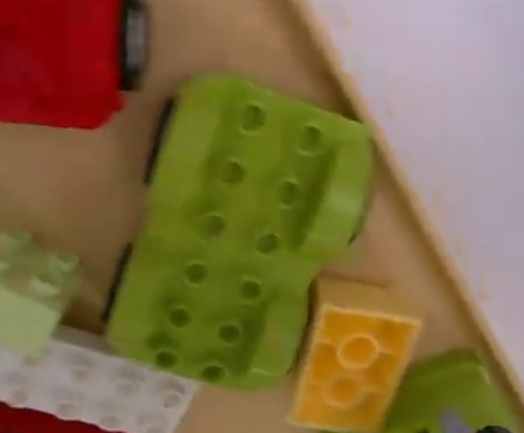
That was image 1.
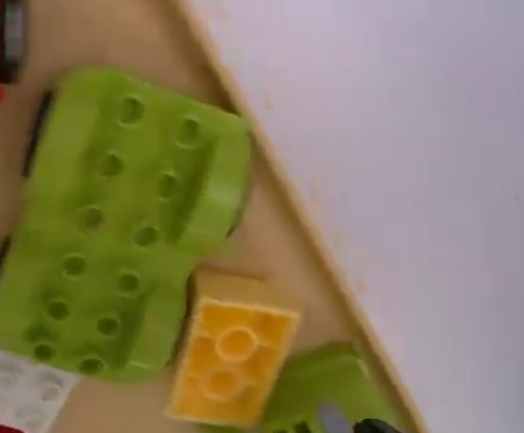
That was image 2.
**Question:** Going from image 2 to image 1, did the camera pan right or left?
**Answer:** Left.

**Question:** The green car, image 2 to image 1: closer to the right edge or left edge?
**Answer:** Right edge.

